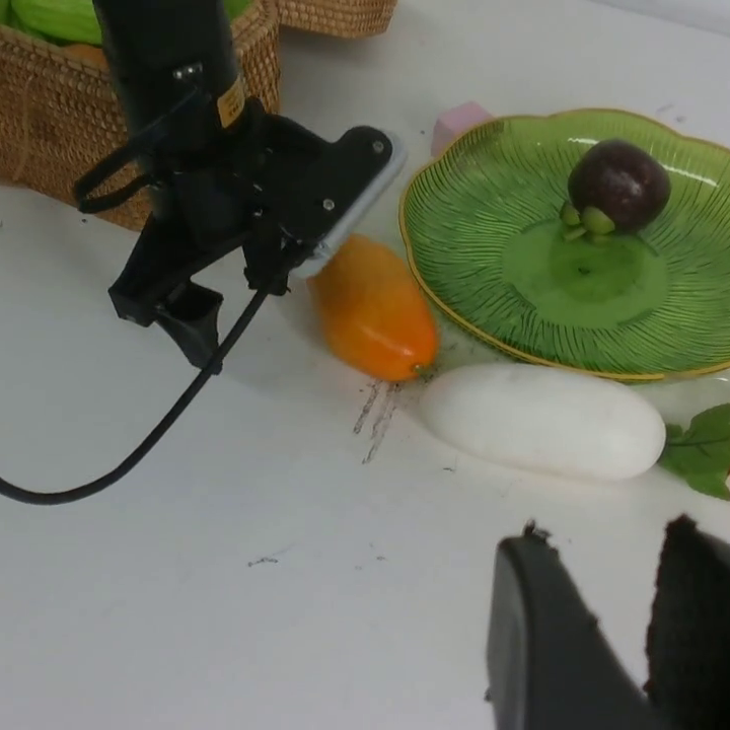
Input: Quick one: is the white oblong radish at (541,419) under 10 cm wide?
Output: yes
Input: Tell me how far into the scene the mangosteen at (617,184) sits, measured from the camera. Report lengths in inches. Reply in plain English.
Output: In camera coordinates, the mangosteen at (617,184) has a depth of 23.2 in.
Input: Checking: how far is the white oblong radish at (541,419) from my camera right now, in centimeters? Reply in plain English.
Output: The white oblong radish at (541,419) sits 49.4 cm from the camera.
